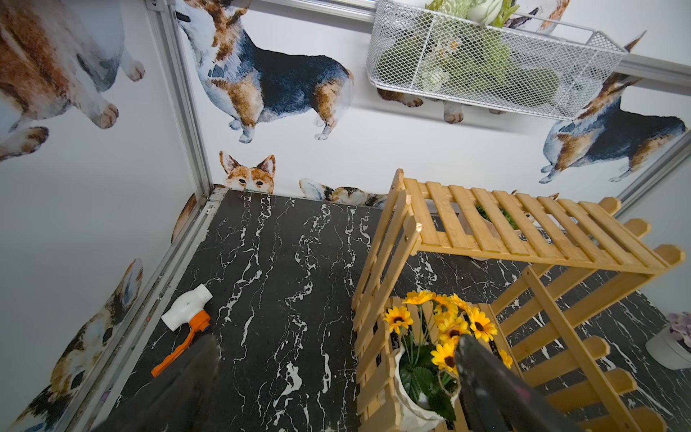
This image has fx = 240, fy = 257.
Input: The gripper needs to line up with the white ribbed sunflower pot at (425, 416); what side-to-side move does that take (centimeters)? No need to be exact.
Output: From here, 10 centimeters to the right.
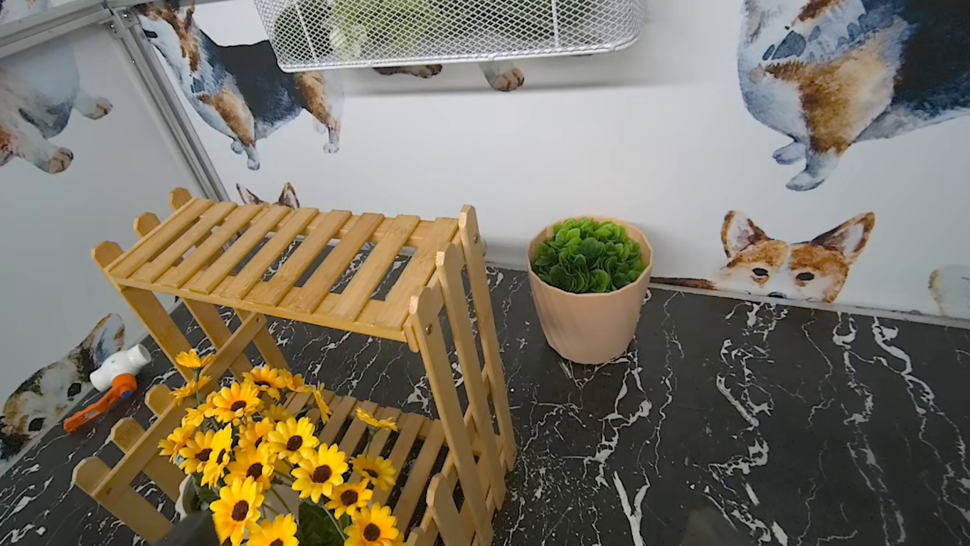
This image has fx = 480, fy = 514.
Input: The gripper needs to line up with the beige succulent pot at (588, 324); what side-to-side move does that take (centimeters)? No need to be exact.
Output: From here, 14 centimeters to the right.
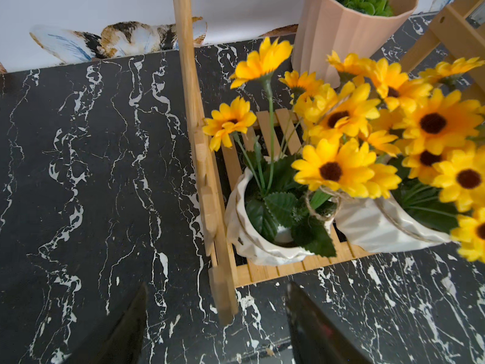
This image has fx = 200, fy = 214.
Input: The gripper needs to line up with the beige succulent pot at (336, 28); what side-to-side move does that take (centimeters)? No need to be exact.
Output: From here, 15 centimeters to the right.
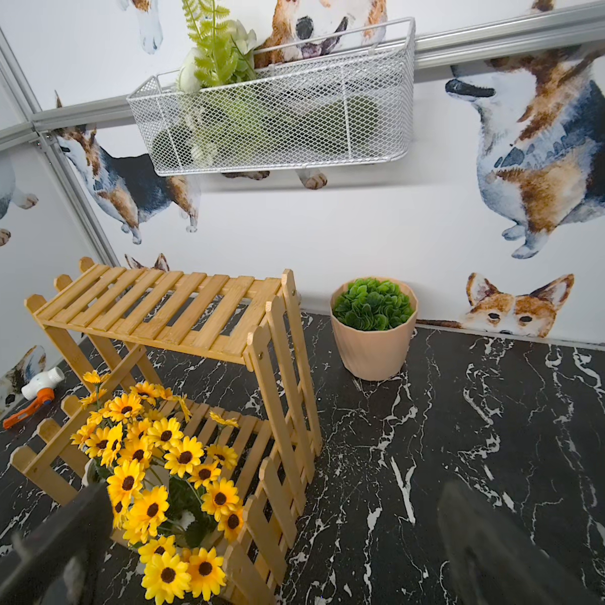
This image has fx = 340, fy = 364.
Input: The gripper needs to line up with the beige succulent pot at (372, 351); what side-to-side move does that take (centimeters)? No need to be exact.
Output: From here, 14 centimeters to the right.
